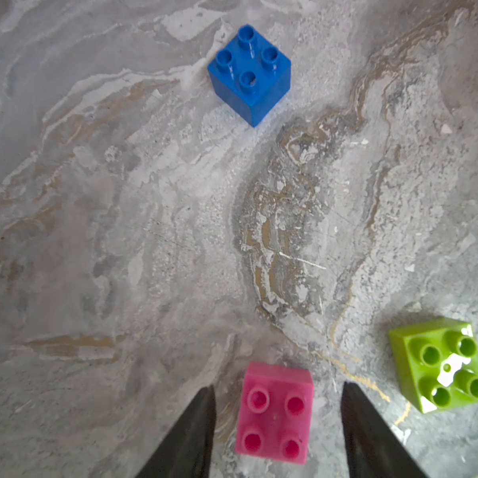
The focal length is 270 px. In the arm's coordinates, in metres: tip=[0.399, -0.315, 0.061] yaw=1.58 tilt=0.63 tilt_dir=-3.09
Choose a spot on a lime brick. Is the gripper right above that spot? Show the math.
Lime brick: pixel (439, 363)
Where the gripper would land: (280, 374)
Offset right in the picture ≈ 0.069 m
Offset up in the picture ≈ 0.005 m
Picture right, in the arm's axes = (cos(yaw), sin(yaw)) = (cos(1.58), sin(1.58)) = (-0.009, 1.000)
Picture up, in the arm's axes = (-sin(yaw), cos(yaw)) = (-1.000, -0.009)
Move = offset right × picture right + offset up × picture up = 0.069 × (-0.009, 1.000) + 0.005 × (-1.000, -0.009) = (-0.006, 0.069) m
Goal = tip + move = (0.399, -0.315) + (-0.006, 0.069) = (0.393, -0.246) m
Length of the move = √((-0.006)² + 0.069²) = 0.069 m
Lined up (within 0.02 m)? 0.069 ≥ 0.02, so no
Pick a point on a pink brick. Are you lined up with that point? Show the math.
Pink brick: pixel (274, 411)
Where the gripper would land: (280, 374)
Offset right in the picture ≈ -0.003 m
Offset up in the picture ≈ -0.015 m
Picture right, in the arm's axes = (cos(yaw), sin(yaw)) = (cos(1.58), sin(1.58)) = (-0.009, 1.000)
Picture up, in the arm's axes = (-sin(yaw), cos(yaw)) = (-1.000, -0.009)
Move = offset right × picture right + offset up × picture up = -0.003 × (-0.009, 1.000) + (-0.015) × (-1.000, -0.009) = (0.015, -0.003) m
Goal = tip + move = (0.399, -0.315) + (0.015, -0.003) = (0.414, -0.318) m
Length of the move = √(0.015² + (-0.003)²) = 0.015 m
Lined up (within 0.02 m)? 0.015 < 0.02, so yes
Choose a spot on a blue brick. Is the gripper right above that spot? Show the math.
Blue brick: pixel (250, 72)
Where the gripper would land: (280, 374)
Offset right in the picture ≈ -0.015 m
Offset up in the picture ≈ 0.134 m
Picture right, in the arm's axes = (cos(yaw), sin(yaw)) = (cos(1.58), sin(1.58)) = (-0.009, 1.000)
Picture up, in the arm's axes = (-sin(yaw), cos(yaw)) = (-1.000, -0.009)
Move = offset right × picture right + offset up × picture up = -0.015 × (-0.009, 1.000) + 0.134 × (-1.000, -0.009) = (-0.134, -0.016) m
Goal = tip + move = (0.399, -0.315) + (-0.134, -0.016) = (0.265, -0.331) m
Length of the move = √((-0.134)² + (-0.016)²) = 0.135 m
Lined up (within 0.02 m)? 0.135 ≥ 0.02, so no
